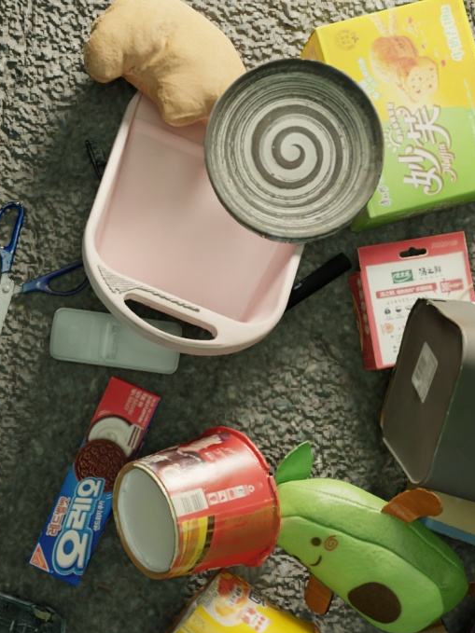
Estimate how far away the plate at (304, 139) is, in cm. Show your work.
Edges: (293, 58), (293, 243)
True size ≈ 18.1 cm
Size in the image = 243 - 58 = 185 px
Focal length ≈ 860 px
Depth = focal length · true size / size in the image = 860 · 18.1 / 185 = 84.1 cm
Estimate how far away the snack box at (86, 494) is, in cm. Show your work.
Edges: (137, 386), (53, 575)
True size ≈ 20.9 cm
Size in the image = √((137 - 53)² + (575 - 386)²) = 207 px
Depth = focal length · true size / size in the image = 860 · 20.9 / 207 = 86.8 cm
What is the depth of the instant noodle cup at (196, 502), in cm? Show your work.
Edges: (112, 502), (279, 502)
True size ≈ 15.7 cm
Size in the image = 279 - 112 = 167 px
Depth = focal length · true size / size in the image = 860 · 15.7 / 167 = 80.9 cm
